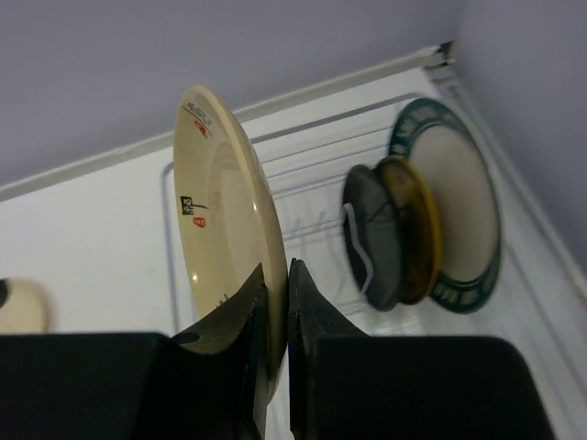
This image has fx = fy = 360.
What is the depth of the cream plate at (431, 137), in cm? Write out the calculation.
Physical span ≈ 18.0 cm
Opposite edges: (421, 99), (482, 304)
Apparent span = √((482 − 421)² + (304 − 99)²) = 214 px
Depth = focal length × physical span ÷ apparent span = 360 × 18.0 ÷ 214 = 30.3 cm
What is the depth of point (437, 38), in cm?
55.9
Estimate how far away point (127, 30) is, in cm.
42.4
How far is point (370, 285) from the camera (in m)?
0.353
